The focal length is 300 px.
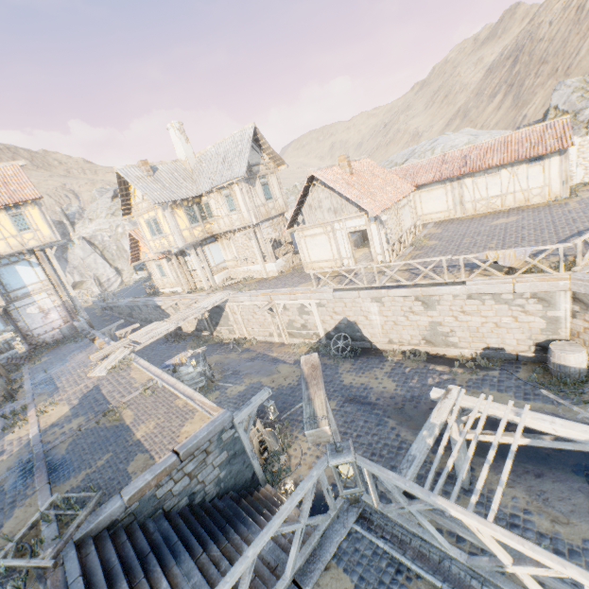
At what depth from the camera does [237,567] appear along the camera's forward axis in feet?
12.4

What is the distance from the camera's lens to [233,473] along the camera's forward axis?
8.97 meters

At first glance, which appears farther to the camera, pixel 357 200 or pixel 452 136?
pixel 452 136

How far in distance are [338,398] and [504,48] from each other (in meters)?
105

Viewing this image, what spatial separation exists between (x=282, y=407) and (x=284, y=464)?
305cm

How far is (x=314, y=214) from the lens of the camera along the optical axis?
717 inches

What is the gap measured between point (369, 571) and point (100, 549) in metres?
5.65

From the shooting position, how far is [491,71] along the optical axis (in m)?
68.6

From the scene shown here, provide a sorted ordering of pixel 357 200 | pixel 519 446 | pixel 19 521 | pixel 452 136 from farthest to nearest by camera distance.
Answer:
pixel 452 136 → pixel 357 200 → pixel 519 446 → pixel 19 521

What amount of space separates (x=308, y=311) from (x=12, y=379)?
17.1 metres

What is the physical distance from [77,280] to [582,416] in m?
63.9

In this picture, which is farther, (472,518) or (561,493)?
(561,493)

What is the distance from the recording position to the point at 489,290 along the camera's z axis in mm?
11397

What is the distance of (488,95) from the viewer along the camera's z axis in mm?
61484

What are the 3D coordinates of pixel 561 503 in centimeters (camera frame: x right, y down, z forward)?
(635, 498, 720)

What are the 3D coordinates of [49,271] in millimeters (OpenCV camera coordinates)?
(-18053, -1670, 22221)

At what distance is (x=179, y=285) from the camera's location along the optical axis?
27.0 metres

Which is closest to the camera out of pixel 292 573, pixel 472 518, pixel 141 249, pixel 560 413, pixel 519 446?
pixel 472 518

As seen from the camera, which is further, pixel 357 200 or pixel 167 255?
pixel 167 255

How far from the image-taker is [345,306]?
1552 centimetres

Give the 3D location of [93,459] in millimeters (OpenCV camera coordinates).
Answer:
(-5759, 4730, 8583)

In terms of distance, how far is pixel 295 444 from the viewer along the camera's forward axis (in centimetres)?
1121

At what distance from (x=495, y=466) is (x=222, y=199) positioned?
20.3 m
